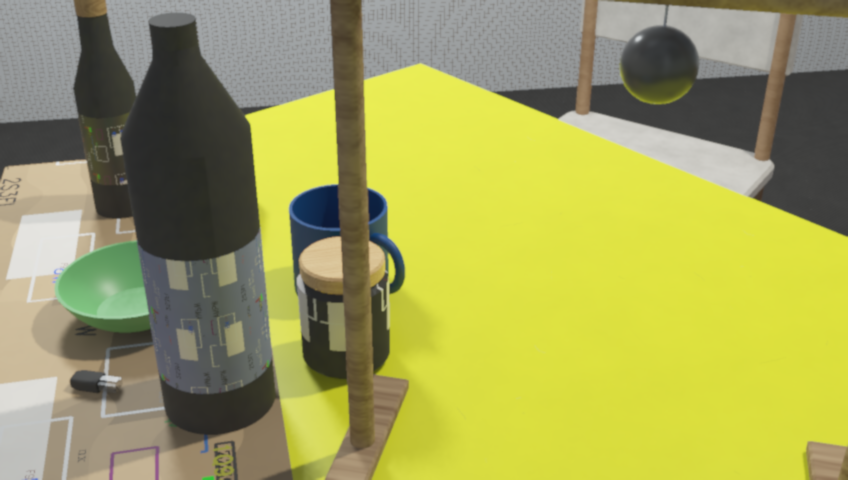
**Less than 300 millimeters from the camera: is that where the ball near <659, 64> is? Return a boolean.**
False

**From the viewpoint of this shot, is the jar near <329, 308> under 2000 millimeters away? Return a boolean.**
True

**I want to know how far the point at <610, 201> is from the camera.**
It's 1096 millimeters away.

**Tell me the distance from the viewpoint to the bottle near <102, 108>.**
It's roughly 996 millimeters from the lens.

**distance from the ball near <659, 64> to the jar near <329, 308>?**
My estimate is 354 millimeters.

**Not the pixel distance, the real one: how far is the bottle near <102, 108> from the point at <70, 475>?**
Around 411 millimeters.

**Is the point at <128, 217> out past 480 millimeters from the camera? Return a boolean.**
True

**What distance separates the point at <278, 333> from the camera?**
880 millimeters, roughly.

